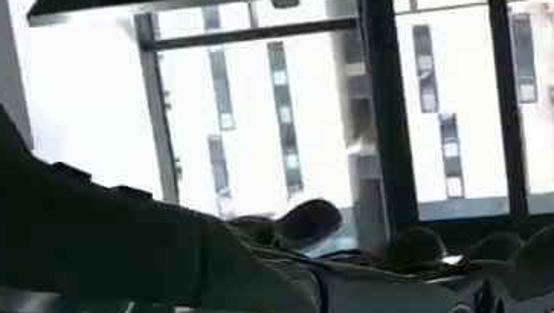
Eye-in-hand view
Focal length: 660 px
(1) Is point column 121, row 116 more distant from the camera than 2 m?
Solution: yes
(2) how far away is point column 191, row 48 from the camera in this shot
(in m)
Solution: The image puts point column 191, row 48 at a depth of 3.91 m.
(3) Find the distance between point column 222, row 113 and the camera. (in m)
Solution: The distance from the camera to point column 222, row 113 is 3.94 m.
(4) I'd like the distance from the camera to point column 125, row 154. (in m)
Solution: From where the picture was taken, point column 125, row 154 is about 3.59 m away.
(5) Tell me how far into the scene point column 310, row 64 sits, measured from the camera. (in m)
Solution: Seen from the camera, point column 310, row 64 lies at a depth of 3.73 m.
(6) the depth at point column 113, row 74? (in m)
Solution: Point column 113, row 74 is at a depth of 3.56 m.
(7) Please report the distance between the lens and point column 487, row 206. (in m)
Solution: From where the picture was taken, point column 487, row 206 is about 3.53 m away.
